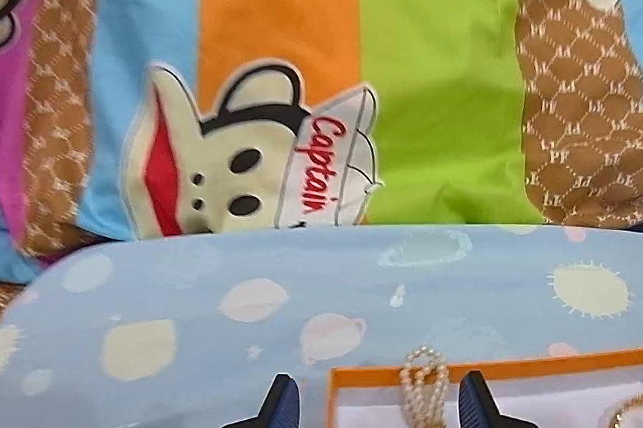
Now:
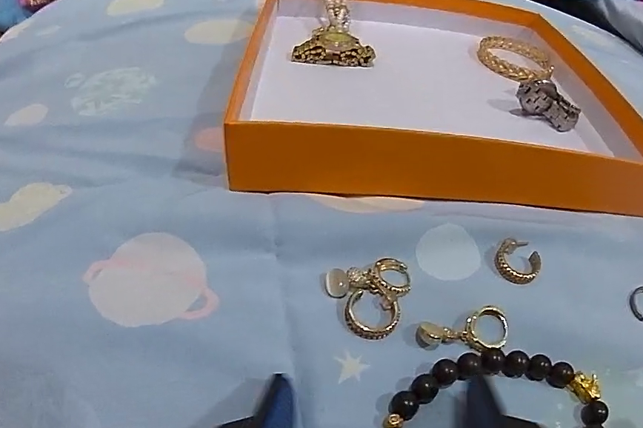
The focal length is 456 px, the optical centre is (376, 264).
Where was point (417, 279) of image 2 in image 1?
out of view
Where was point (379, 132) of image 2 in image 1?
out of view
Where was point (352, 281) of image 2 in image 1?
out of view
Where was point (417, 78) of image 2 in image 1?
out of view
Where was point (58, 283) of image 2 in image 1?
out of view
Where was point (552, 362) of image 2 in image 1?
out of view
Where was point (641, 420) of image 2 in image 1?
out of view
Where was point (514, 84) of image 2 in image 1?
out of view
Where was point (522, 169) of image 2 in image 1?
out of view
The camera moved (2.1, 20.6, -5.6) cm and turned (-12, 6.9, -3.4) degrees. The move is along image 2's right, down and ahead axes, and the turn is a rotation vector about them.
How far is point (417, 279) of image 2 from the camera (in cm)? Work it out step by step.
Match in image 1: out of view, so can't triangulate
Depth by eye ≈ 15.4 cm
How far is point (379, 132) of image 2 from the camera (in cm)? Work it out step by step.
Match in image 1: out of view, so can't triangulate
Depth by eye ≈ 15.2 cm
